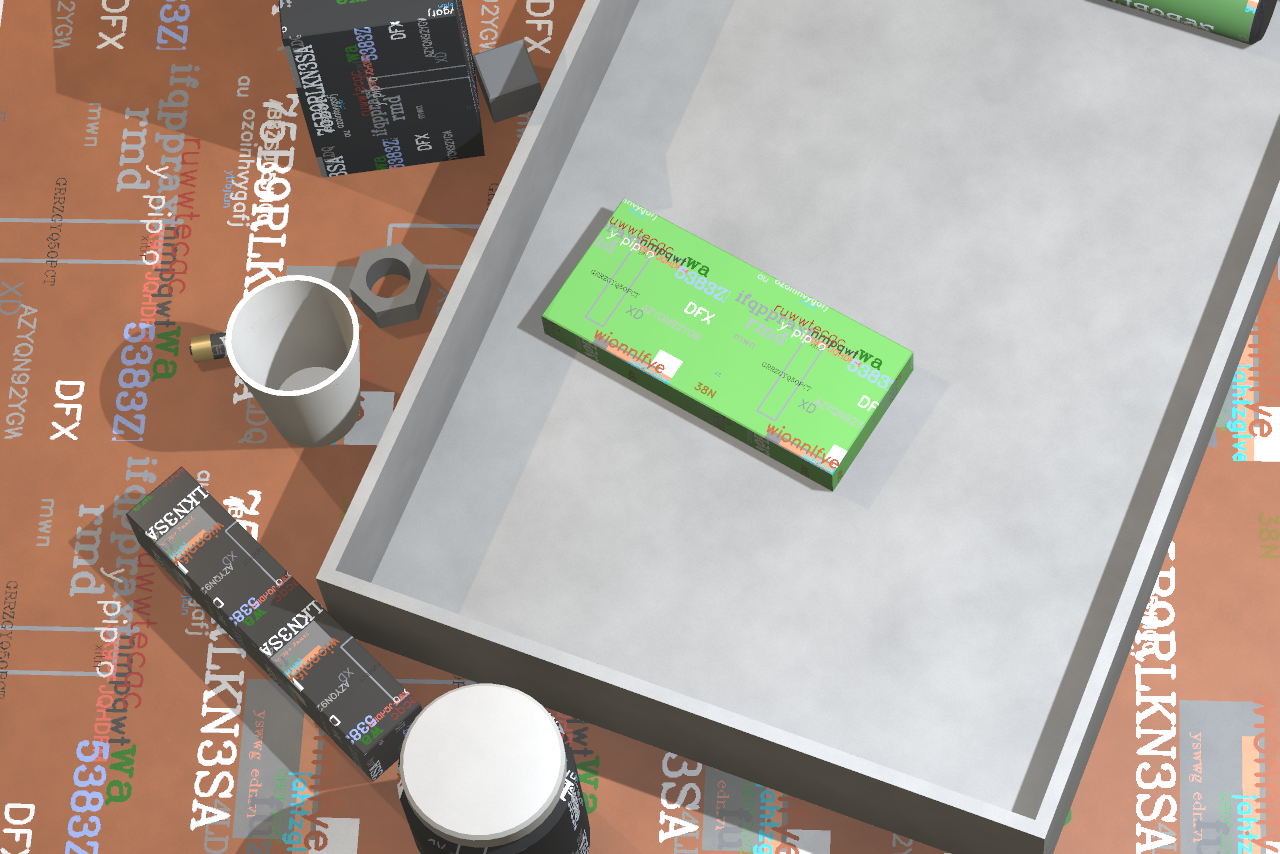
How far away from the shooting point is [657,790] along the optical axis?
210.4 centimetres

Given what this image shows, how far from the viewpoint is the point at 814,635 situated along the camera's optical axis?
2131 millimetres

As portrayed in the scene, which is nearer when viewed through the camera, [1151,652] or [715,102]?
[1151,652]

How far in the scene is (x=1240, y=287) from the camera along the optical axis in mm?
2120

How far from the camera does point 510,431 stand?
2.19m

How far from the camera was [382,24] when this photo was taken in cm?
212.6

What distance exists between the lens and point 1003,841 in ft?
6.66

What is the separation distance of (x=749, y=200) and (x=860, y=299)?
3.45 inches

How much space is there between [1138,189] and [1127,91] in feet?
0.20

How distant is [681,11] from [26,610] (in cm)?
50.5

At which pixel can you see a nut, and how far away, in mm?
(385, 266), 2230 mm

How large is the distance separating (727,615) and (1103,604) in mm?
199

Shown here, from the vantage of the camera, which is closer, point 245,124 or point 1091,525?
point 1091,525

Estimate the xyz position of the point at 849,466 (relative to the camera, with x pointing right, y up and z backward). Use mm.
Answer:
(113, -21, -2169)

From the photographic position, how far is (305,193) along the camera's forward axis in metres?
2.27

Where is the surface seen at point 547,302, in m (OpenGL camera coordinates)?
(-0.051, 0.069, -2.223)

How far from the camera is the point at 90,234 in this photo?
7.424 feet
